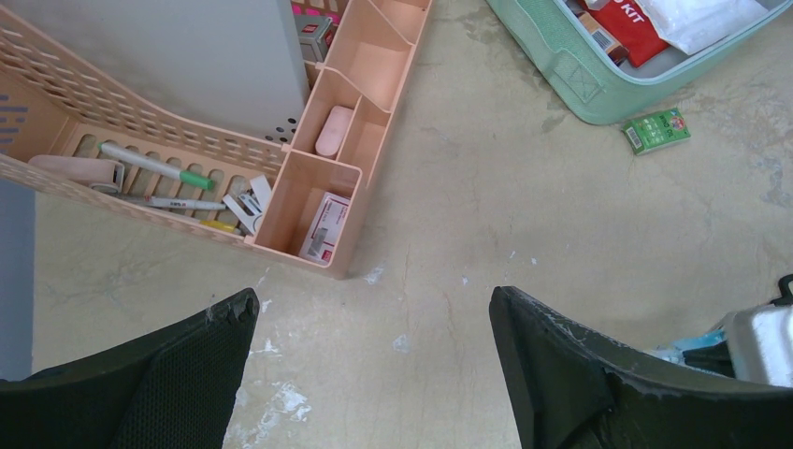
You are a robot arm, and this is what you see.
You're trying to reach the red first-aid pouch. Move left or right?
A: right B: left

A

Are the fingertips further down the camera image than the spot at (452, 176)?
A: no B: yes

B

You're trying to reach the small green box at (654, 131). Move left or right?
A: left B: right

B

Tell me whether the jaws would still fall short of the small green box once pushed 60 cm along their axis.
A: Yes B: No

B

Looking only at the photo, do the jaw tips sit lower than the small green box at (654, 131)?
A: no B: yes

B

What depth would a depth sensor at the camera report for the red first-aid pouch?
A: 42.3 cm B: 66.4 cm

A

